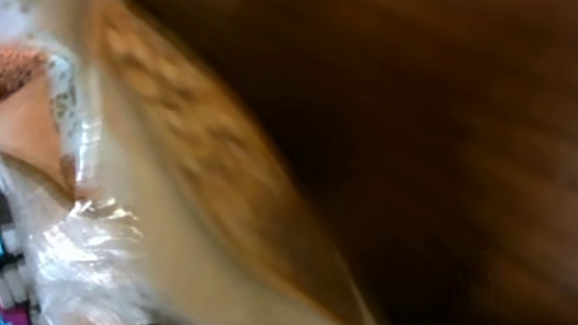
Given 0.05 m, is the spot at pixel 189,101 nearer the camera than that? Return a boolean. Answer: false
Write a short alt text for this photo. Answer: A blurry close-up of a curved tan and brown object beside shiny clear plastic, with a dark brown area on the right.
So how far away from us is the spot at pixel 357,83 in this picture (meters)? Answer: approx. 0.072 m
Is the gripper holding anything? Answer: I can't tell, because the view is blurry and no gripper fingers can be clearly made out.
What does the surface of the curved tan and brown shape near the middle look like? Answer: It has a blurry, mottled pattern of light and dark brown patches.
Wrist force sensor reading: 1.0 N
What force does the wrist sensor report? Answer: 1.0 N
